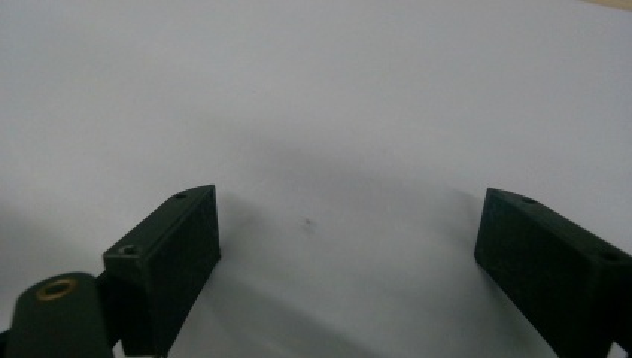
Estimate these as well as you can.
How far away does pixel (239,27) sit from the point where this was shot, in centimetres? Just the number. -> 15.5
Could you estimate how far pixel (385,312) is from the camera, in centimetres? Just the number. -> 9.2
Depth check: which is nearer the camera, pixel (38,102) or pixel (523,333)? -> pixel (523,333)
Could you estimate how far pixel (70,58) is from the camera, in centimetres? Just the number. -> 14.3
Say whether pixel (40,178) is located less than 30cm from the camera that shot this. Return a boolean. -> true
